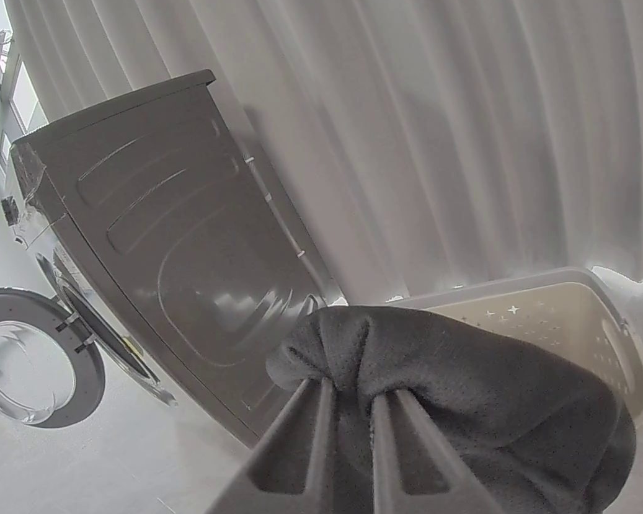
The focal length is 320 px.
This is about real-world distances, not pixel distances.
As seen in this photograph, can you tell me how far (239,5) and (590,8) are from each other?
77.1 cm

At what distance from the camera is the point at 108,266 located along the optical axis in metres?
0.429

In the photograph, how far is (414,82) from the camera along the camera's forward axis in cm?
58.2

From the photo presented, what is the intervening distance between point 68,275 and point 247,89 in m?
0.570

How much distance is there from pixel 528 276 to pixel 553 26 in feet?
1.450

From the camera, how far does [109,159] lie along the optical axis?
16.91 inches

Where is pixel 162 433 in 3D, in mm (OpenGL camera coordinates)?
(-546, -621, -1007)

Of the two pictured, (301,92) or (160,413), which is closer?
(301,92)

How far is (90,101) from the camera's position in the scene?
1000 mm

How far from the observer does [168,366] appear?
494 mm

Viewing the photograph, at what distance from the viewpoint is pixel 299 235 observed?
0.822m

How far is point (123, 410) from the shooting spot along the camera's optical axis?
1.192 metres

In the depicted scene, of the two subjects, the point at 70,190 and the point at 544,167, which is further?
the point at 544,167

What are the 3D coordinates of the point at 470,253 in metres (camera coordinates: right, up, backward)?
(0.395, 0.000, -0.803)

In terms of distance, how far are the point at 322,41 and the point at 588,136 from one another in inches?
23.13

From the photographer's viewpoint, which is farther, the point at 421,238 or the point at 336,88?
the point at 421,238

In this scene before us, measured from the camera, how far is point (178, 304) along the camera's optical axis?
51.9 cm

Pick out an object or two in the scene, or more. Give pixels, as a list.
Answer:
- black garment (481,402)
